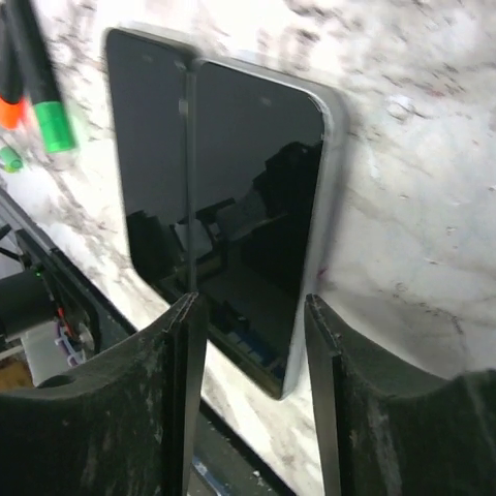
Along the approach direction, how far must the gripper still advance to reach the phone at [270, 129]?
Approximately 3.8 centimeters
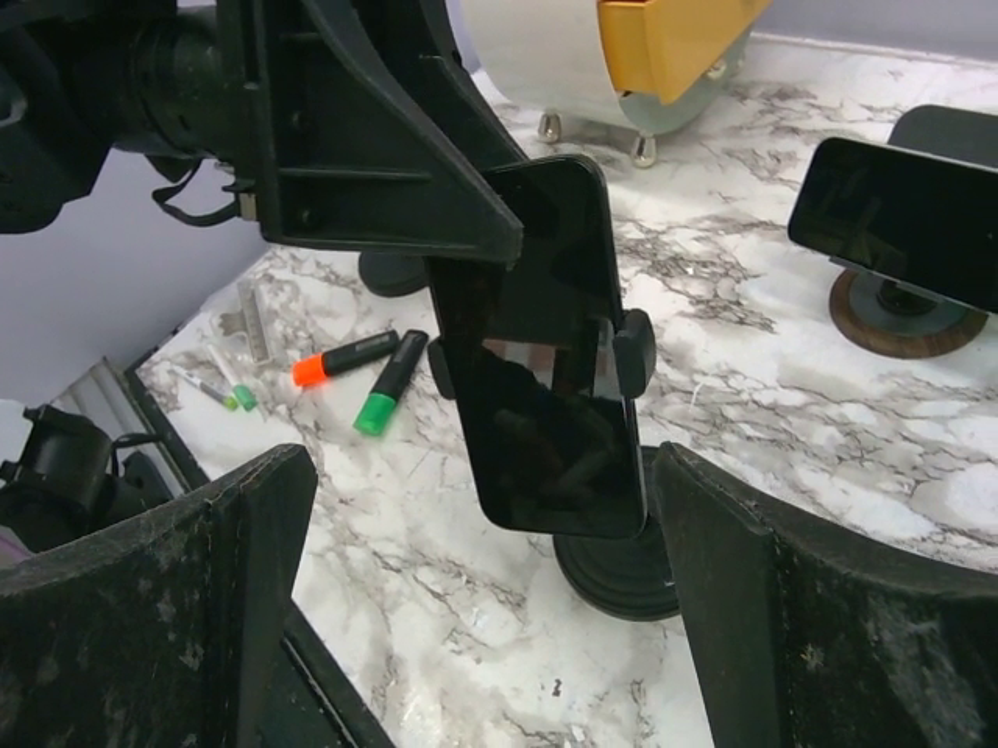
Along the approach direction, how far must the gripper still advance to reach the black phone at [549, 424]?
Approximately 5.5 centimeters
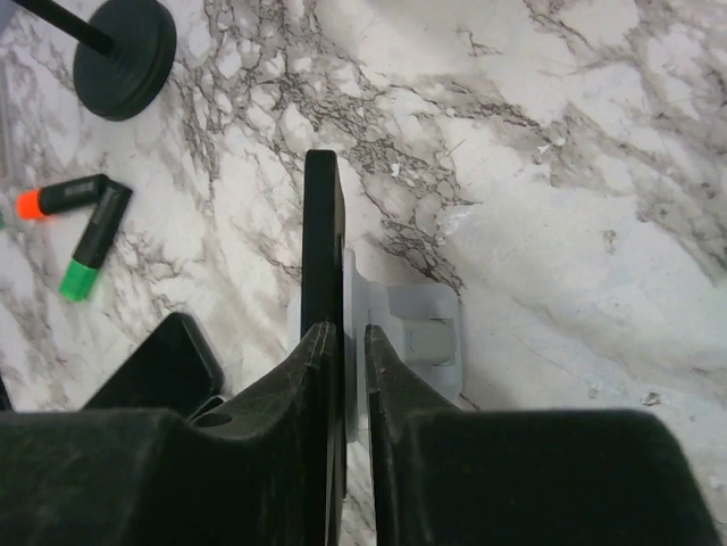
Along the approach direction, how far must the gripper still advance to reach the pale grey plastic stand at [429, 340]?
Approximately 3.1 centimeters
